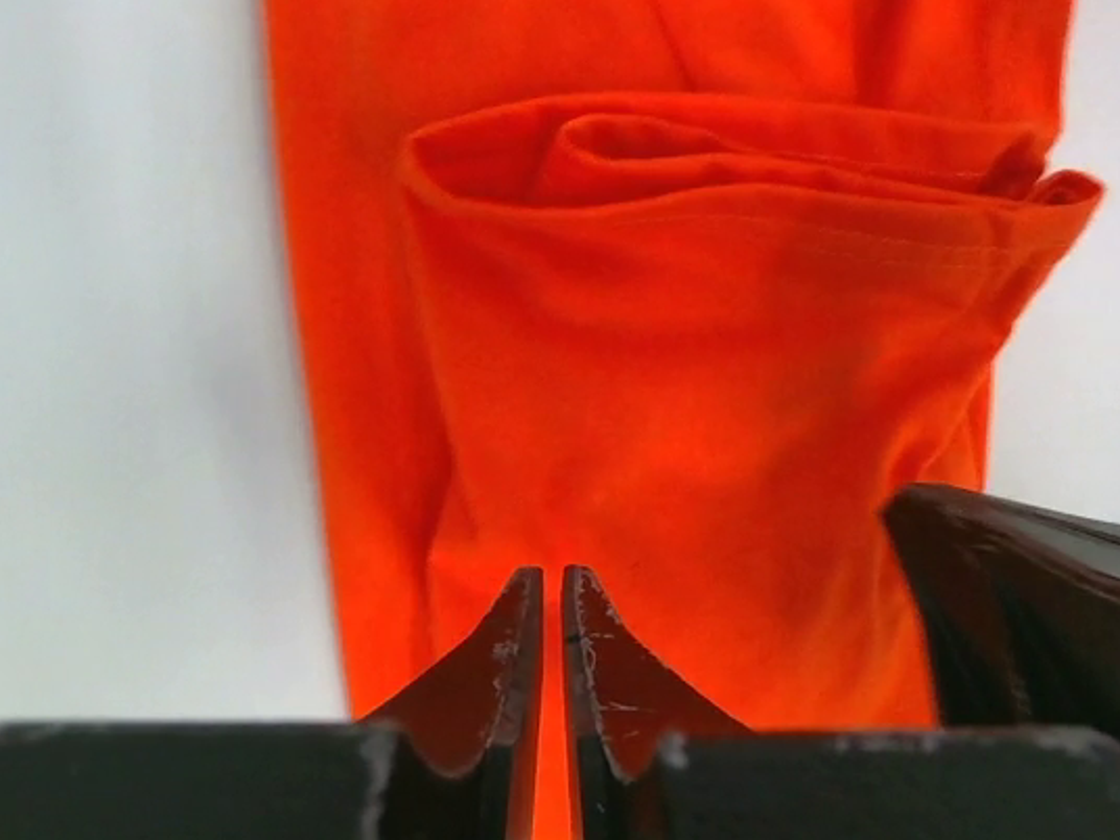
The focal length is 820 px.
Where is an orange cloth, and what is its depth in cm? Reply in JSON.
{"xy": [669, 262], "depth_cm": 19.5}
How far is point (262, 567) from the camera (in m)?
0.212
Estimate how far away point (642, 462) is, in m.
0.206
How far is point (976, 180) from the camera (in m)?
0.199
